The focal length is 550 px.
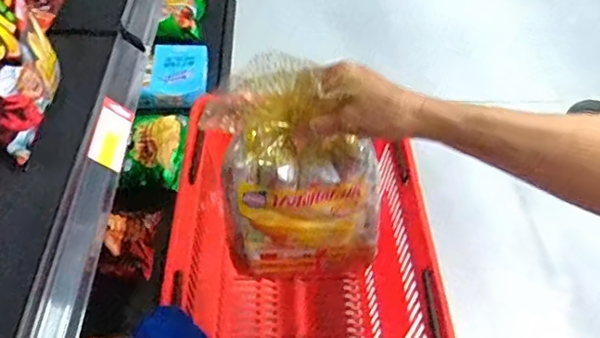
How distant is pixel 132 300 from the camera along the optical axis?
2.585 ft

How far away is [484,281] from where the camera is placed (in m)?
0.986

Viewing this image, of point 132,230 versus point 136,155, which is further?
point 136,155

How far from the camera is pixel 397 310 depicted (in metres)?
0.776

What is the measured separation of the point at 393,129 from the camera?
0.498 m

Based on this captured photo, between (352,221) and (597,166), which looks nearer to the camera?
(597,166)

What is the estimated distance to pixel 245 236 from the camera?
0.616 metres

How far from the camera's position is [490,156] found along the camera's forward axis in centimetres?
48.9

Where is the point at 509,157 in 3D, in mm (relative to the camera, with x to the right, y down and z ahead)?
(181, -10, 476)

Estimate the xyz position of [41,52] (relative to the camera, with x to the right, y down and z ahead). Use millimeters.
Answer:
(-259, -117, 545)

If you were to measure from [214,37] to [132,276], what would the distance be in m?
0.655

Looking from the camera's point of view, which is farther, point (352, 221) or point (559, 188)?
point (352, 221)

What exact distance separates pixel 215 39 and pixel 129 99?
0.630 metres

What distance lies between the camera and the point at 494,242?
96.8 cm

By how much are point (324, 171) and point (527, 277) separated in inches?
22.72

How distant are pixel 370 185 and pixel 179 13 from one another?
76.4cm

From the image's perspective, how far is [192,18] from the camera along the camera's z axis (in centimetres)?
119.5

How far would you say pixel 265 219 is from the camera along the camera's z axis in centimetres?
59.5

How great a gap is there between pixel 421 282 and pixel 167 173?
478mm

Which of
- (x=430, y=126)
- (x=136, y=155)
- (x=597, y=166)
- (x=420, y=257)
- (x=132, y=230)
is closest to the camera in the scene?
(x=597, y=166)

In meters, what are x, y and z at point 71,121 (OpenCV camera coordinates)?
(-0.295, -0.061, 0.705)

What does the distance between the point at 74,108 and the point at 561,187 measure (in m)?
0.568

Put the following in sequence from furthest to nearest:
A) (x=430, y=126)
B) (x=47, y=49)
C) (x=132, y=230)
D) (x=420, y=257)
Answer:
(x=132, y=230) > (x=420, y=257) > (x=47, y=49) > (x=430, y=126)
